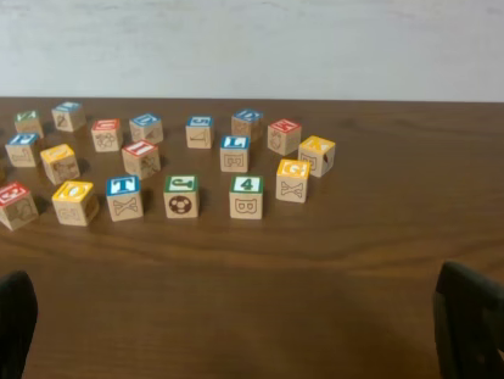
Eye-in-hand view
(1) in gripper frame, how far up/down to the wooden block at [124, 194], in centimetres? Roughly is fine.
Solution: Down: 11 cm.
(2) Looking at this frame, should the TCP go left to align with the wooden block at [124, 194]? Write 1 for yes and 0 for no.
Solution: 1
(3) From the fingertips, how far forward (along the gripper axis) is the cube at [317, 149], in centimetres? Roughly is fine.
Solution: 32 cm.
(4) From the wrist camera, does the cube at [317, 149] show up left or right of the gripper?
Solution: Right.
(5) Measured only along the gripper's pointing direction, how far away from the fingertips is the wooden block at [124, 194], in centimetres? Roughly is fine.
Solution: 25 cm.
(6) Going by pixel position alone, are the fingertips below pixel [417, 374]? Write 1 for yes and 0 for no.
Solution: 0.
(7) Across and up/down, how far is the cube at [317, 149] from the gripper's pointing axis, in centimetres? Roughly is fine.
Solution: Right: 9 cm, down: 9 cm.
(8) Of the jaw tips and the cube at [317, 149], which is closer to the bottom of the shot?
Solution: The jaw tips.
